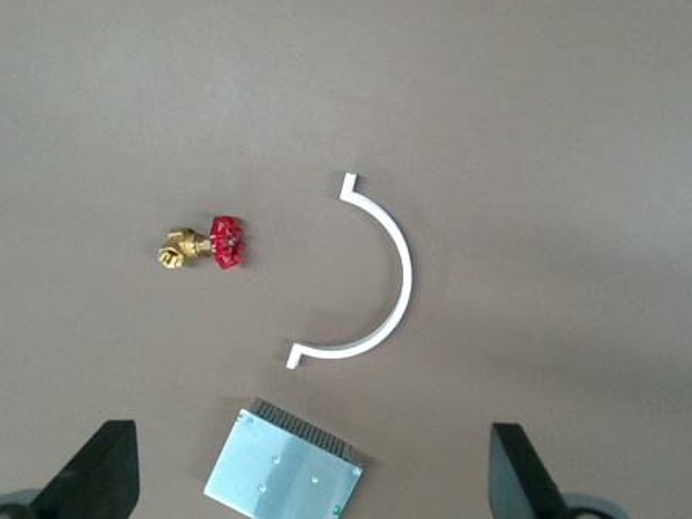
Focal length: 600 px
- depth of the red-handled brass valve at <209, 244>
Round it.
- 0.58 m, roughly.
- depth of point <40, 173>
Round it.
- 0.61 m, roughly.
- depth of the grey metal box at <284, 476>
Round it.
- 0.59 m, roughly.
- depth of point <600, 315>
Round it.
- 0.57 m, roughly.
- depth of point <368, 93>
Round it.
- 0.56 m, roughly.
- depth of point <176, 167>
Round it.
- 0.59 m, roughly.
